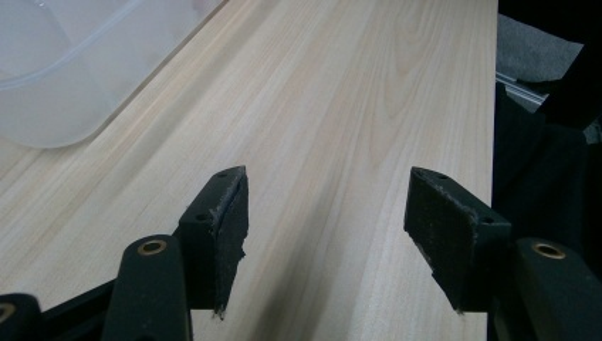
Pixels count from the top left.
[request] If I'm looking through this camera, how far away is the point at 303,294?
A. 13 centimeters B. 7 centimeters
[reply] A. 13 centimeters
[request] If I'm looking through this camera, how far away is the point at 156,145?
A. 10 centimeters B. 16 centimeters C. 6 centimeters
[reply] B. 16 centimeters
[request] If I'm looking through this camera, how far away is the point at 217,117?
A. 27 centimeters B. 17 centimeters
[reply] B. 17 centimeters
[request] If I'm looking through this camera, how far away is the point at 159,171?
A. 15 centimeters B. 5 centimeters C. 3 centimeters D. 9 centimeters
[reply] A. 15 centimeters
